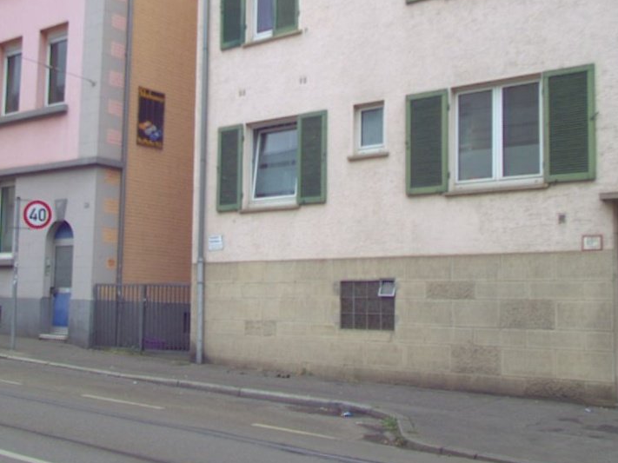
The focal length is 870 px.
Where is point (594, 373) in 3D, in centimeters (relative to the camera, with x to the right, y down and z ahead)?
(362, 177, 1152)

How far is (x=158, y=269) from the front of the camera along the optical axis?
754 inches

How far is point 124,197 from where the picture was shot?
1833cm

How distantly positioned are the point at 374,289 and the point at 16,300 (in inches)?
291

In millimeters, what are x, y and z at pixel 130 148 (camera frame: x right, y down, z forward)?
(-3896, -1779, 18644)

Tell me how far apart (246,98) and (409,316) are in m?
4.98

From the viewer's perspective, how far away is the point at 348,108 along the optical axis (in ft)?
46.4

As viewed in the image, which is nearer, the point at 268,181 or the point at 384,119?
the point at 384,119

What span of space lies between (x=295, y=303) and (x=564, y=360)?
14.7ft

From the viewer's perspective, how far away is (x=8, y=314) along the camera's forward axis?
62.9 feet

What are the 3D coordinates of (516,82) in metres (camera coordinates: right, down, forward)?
(2.87, -2.01, 12.45)

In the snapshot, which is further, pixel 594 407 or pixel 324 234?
pixel 324 234

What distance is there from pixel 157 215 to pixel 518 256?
9.41m

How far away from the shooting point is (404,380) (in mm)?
13114

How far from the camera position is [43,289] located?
61.1 ft

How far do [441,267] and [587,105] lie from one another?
9.64 ft

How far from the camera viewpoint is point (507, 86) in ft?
41.4

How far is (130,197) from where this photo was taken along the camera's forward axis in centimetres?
1859

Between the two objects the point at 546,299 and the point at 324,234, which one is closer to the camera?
the point at 546,299

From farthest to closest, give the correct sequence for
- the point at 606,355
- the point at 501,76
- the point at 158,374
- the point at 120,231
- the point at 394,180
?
1. the point at 120,231
2. the point at 158,374
3. the point at 394,180
4. the point at 501,76
5. the point at 606,355

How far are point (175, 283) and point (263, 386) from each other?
6021 millimetres

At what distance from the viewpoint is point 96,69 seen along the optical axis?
1811cm

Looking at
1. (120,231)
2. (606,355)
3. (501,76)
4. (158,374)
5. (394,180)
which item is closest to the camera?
(606,355)
